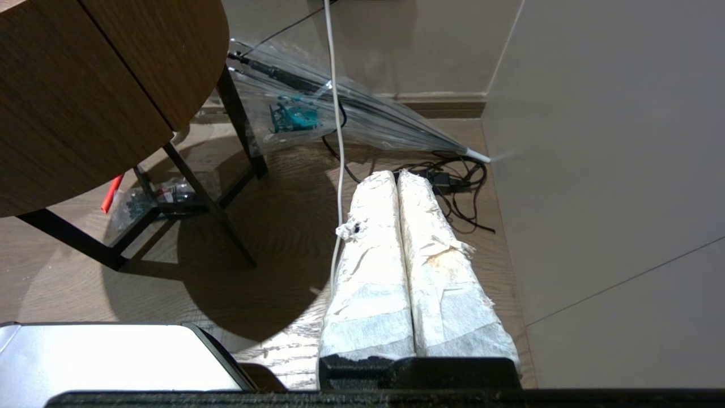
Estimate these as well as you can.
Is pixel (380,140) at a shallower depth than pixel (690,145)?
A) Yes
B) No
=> B
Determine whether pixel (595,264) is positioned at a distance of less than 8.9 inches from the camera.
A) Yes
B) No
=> B
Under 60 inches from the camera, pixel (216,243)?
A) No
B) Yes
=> B
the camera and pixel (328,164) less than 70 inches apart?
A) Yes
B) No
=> A
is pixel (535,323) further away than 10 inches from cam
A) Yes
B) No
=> A
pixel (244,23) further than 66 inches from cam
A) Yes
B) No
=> B
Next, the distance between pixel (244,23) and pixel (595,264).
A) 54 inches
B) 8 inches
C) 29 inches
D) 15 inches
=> C
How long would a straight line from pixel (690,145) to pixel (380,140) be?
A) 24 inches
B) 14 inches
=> A
